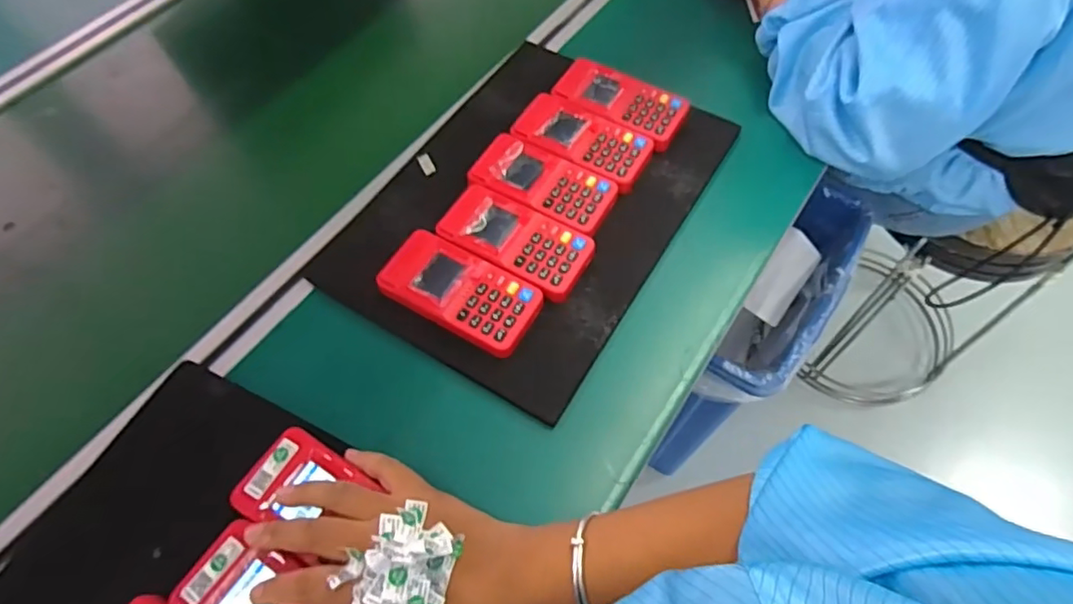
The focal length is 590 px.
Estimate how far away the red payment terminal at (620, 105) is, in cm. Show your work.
Edges: (568, 67), (679, 129)
True size ≈ 12.0 cm
Apparent size = √((679 − 568)² + (129 − 67)²) = 127 px
Distance = focal length × true size / apparent size = 590 × 12.0 / 127 = 55.7 cm
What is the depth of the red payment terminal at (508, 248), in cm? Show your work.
Edges: (454, 202), (581, 276)
True size ≈ 12.0 cm
Apparent size = √((581 − 454)² + (276 − 202)²) = 147 px
Distance = focal length × true size / apparent size = 590 × 12.0 / 147 = 48.2 cm
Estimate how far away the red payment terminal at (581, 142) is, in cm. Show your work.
Edges: (527, 107), (643, 168)
True size ≈ 12.0 cm
Apparent size = √((643 − 527)² + (168 − 107)²) = 131 px
Distance = focal length × true size / apparent size = 590 × 12.0 / 131 = 54.0 cm
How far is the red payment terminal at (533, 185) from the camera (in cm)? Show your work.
Edges: (482, 154), (608, 211)
True size ≈ 12.0 cm
Apparent size = √((608 − 482)² + (211 − 154)²) = 138 px
Distance = focal length × true size / apparent size = 590 × 12.0 / 138 = 51.3 cm
